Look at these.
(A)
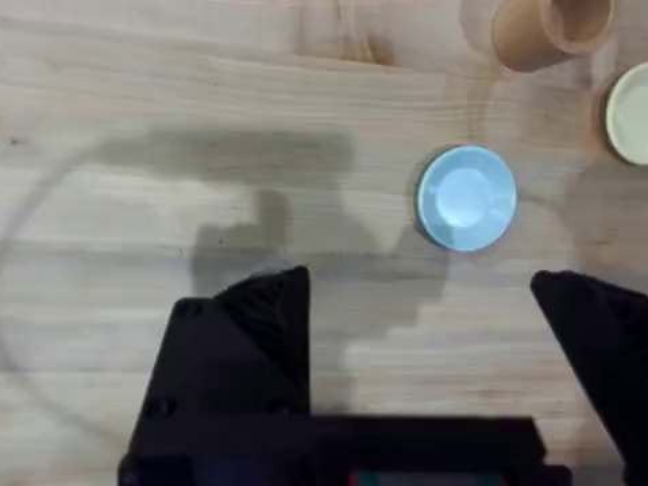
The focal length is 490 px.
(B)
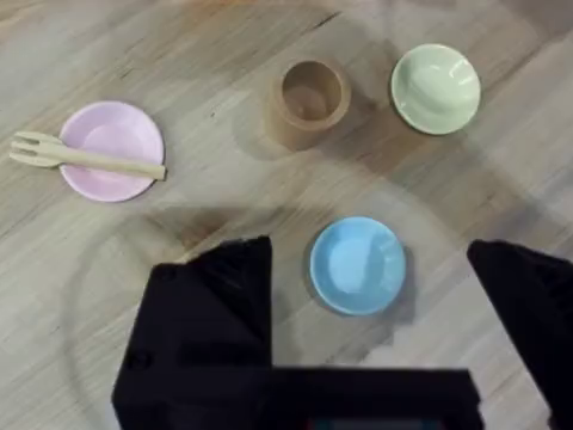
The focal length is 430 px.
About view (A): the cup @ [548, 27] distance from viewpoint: 319 millimetres
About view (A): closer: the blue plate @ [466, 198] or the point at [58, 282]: the point at [58, 282]
